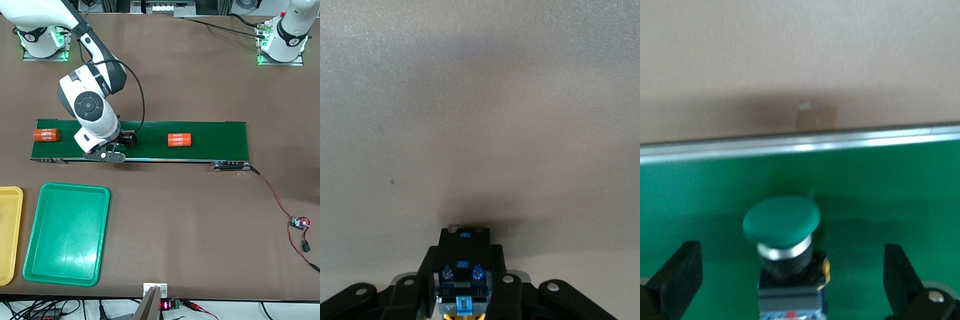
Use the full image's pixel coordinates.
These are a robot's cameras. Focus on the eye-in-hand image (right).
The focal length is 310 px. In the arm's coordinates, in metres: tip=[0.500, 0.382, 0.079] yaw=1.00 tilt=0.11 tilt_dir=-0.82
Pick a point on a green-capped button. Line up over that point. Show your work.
Green-capped button: at (782, 228)
Going straight down, the gripper lands at: (795, 251)
Error right in the image ≈ -0.008 m
Error up in the image ≈ 0.012 m
Image right, in the arm's axes = (cos(yaw), sin(yaw)) = (cos(1.00), sin(1.00)) = (0.540, 0.841)
Image up, in the arm's axes = (-sin(yaw), cos(yaw)) = (-0.841, 0.540)
Move = error right × image right + error up × image up = -0.008 × (0.540, 0.841) + 0.012 × (-0.841, 0.540) = (-0.014, 0.000) m
Goal = tip + move = (0.500, 0.382) + (-0.014, 0.000) = (0.486, 0.382) m
Length of the move = √((-0.014)² + 0.000²) = 0.014 m
Already lined up (within 0.02 m)? 0.014 < 0.02, so yes
